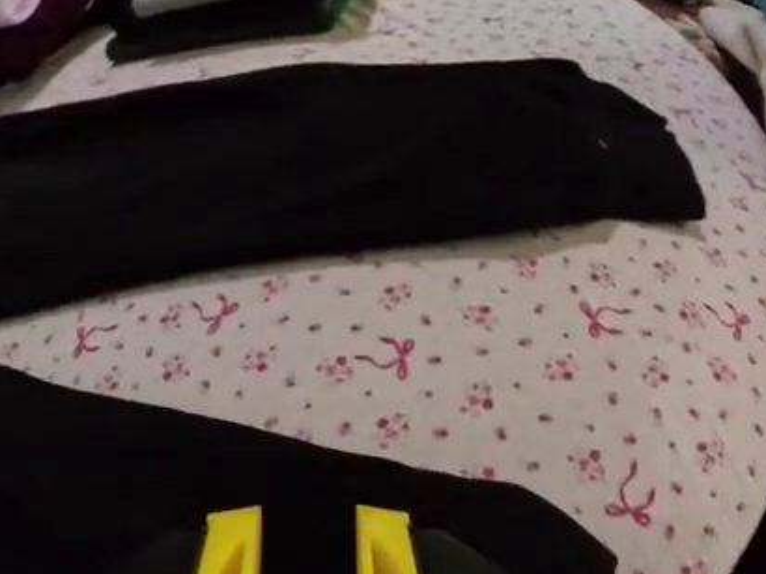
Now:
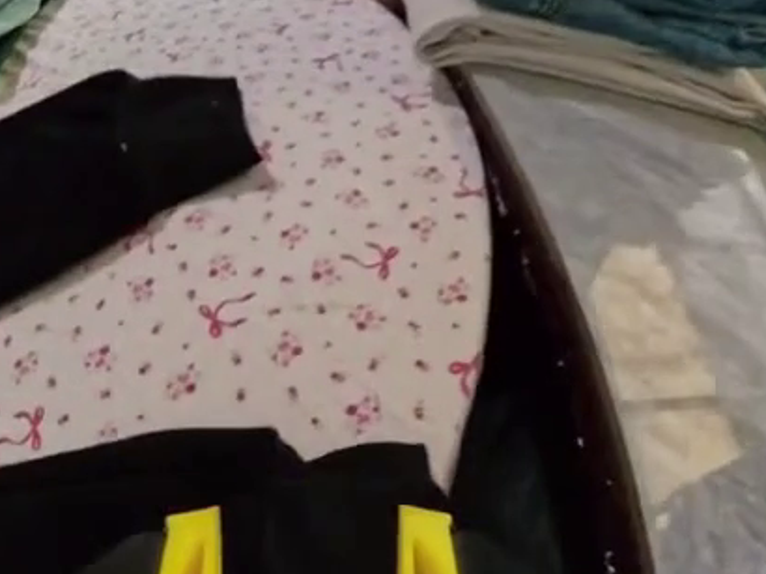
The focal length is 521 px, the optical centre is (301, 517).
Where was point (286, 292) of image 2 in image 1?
[657, 320]
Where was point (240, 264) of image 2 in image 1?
[620, 286]
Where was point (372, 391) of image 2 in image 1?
[720, 437]
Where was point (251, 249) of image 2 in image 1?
[633, 275]
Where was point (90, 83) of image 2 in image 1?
[474, 53]
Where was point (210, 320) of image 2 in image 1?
[588, 319]
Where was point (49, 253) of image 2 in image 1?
[435, 198]
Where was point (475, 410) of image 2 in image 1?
out of view
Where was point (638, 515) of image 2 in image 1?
out of view
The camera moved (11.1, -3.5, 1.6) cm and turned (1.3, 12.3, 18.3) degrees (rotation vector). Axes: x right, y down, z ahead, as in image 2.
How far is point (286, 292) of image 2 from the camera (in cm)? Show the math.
Same point in image 1: (657, 320)
Lens distortion: too large to triangulate
Depth ≈ 26.8 cm
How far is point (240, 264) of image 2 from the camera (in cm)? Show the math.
Same point in image 1: (620, 286)
Lens distortion: too large to triangulate
Depth ≈ 27.5 cm
